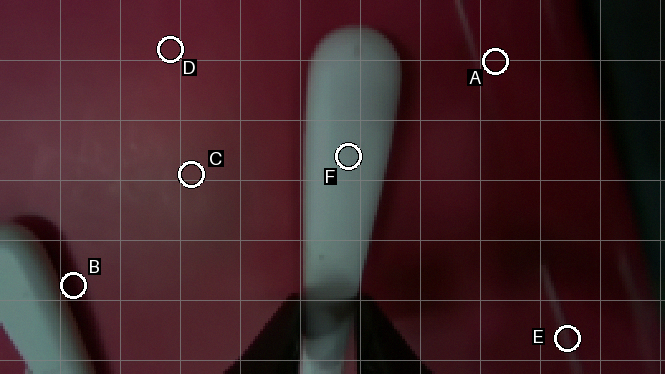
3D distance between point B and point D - 8.0 centimeters
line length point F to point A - 4.6 centimeters
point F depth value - 7.8 centimeters
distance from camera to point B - 10.6 centimeters
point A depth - 8.5 centimeters
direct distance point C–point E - 12.0 centimeters
